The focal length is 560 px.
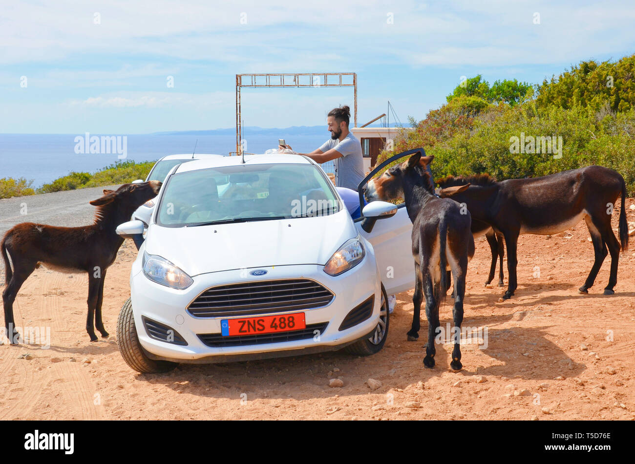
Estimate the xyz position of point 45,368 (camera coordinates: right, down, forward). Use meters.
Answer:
(-2.70, 1.35, 5.60)

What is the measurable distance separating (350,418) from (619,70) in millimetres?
28927

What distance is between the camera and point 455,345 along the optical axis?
16.0 ft

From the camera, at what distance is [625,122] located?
16172 mm

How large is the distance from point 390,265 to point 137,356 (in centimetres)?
283

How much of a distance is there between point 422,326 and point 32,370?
13.6 ft

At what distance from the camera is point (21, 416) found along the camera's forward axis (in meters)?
4.36

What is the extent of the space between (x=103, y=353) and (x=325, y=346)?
278 cm

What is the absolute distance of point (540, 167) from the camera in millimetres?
13383

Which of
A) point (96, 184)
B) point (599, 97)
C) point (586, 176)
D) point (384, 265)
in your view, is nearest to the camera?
point (384, 265)

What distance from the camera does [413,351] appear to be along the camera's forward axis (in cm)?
552

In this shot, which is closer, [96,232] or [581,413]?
[581,413]

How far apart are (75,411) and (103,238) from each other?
280 cm

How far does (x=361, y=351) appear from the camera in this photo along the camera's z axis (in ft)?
17.2

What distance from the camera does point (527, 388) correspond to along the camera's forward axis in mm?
4387

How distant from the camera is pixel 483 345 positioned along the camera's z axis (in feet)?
17.8

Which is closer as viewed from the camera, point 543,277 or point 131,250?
point 543,277

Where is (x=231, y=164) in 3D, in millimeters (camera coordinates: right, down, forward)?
(-959, -757, 6316)

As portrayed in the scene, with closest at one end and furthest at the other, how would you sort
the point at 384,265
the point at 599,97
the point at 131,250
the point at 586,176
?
the point at 384,265, the point at 586,176, the point at 131,250, the point at 599,97

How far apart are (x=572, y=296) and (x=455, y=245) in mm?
2969

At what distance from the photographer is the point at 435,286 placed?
5262 millimetres

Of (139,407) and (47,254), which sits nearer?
(139,407)

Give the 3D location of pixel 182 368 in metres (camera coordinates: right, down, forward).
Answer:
(-1.26, 1.28, 5.28)
